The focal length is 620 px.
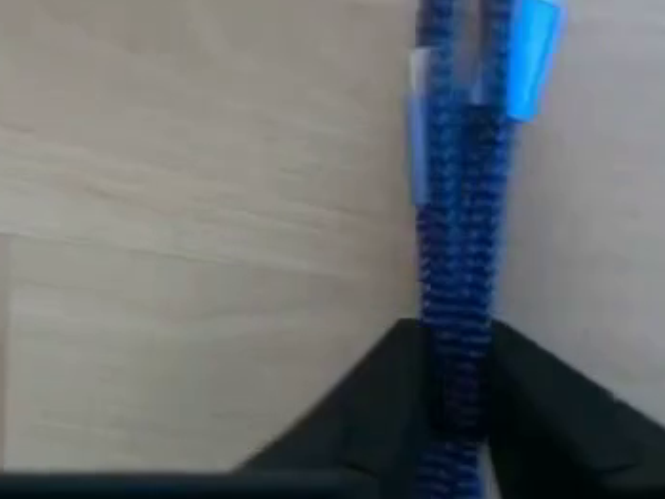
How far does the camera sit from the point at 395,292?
10.4 centimetres

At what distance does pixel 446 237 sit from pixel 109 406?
2.76 inches

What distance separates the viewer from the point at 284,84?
0.103m

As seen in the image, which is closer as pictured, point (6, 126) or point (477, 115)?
point (477, 115)

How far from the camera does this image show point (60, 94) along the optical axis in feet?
0.363

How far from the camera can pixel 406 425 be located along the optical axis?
0.226 ft

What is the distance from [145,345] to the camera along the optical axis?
114 mm

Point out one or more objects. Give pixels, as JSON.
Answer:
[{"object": "blue braided USB cable", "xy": [456, 130]}]

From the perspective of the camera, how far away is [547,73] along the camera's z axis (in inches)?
3.72

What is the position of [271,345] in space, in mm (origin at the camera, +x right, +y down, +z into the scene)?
(-10, 17, 110)

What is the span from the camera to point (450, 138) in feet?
0.293

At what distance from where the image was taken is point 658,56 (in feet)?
0.299

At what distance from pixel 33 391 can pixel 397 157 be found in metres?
0.079

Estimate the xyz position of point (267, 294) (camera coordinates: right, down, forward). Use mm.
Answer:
(-11, 8, 109)

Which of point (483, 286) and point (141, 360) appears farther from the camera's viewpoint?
point (141, 360)

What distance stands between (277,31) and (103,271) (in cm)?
5.2

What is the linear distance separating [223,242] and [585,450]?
68mm
